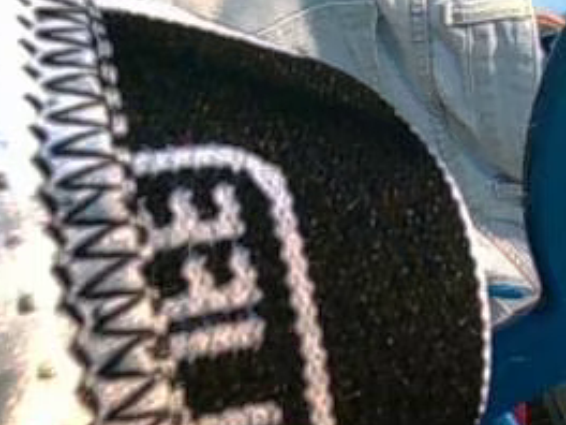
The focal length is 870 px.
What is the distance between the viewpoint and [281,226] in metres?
0.07

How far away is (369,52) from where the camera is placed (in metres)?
0.46

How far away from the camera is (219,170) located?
64 mm

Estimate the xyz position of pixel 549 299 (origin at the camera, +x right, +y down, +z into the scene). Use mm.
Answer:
(20, 6, 63)

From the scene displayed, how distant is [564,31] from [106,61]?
3.4cm

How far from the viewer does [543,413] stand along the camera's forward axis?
7.1 centimetres

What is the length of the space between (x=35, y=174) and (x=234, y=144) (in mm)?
14

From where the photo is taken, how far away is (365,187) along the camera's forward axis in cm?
6.8

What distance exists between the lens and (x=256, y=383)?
0.06 m

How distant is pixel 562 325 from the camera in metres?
0.06

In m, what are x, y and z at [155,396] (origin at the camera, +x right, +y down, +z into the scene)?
(-0.009, 0.013, 0.061)

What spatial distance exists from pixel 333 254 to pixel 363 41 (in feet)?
1.33

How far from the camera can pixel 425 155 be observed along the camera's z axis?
7.2 cm

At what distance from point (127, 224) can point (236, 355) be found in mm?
12

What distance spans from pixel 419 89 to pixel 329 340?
40.5cm

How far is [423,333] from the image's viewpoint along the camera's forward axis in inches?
2.67

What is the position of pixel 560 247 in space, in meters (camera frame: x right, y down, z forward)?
(0.021, 0.003, 0.062)
